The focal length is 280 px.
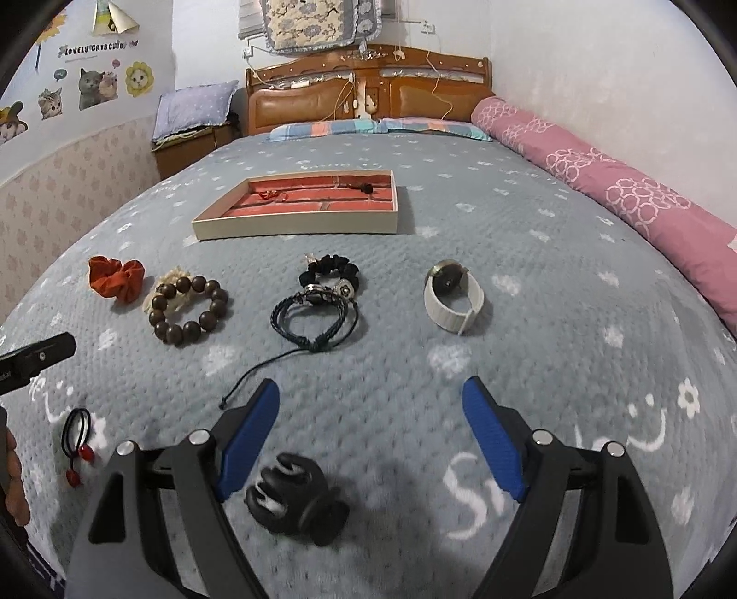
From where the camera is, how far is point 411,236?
387mm

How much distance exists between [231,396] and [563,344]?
0.950ft

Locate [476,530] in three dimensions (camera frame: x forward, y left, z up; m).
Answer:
(0.116, -0.062, -0.131)

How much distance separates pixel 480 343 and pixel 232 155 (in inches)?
53.35

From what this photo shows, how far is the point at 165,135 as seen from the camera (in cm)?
140.4

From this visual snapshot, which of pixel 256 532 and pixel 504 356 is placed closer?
pixel 256 532

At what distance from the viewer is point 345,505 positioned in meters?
0.127

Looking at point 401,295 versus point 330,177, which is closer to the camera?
point 401,295

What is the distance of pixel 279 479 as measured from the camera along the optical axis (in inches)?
4.61

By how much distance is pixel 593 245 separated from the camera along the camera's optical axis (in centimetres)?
37.4

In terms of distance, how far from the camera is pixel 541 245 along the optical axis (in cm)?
36.8

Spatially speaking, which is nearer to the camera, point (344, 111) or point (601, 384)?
point (601, 384)

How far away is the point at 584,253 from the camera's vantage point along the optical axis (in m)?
0.355

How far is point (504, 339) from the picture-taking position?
0.233 meters

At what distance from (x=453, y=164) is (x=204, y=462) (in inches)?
35.27

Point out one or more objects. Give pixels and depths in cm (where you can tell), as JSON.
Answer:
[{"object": "rust scrunchie", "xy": [118, 277]}, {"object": "black scrunchie", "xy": [327, 269], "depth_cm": 30.9}, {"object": "rolled pink quilt", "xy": [613, 184]}, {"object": "wooden headboard", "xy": [369, 99], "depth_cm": 157.3}, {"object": "brown bead bracelet", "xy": [187, 311]}, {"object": "black cord bracelet", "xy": [318, 318]}]

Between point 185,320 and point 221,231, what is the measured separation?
192mm

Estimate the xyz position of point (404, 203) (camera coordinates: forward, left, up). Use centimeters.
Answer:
(49.0, -6.2, 17.8)
